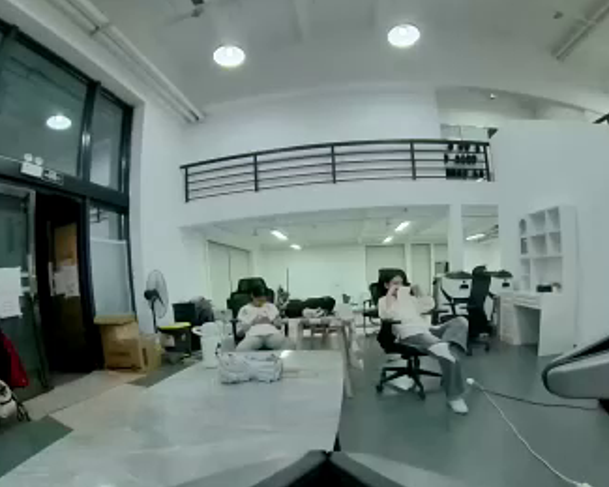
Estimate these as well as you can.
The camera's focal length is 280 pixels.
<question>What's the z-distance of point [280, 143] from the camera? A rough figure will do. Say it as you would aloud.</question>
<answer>eighteen feet</answer>
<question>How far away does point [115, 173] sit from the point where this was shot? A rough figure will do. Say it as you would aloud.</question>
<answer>fourteen feet</answer>
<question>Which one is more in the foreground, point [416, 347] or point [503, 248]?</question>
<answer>point [416, 347]</answer>
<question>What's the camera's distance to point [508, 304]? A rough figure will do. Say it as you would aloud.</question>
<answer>eleven feet</answer>
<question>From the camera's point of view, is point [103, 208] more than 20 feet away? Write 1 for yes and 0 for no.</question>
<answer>0</answer>
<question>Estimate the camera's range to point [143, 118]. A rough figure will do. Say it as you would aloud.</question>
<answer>fifteen feet</answer>
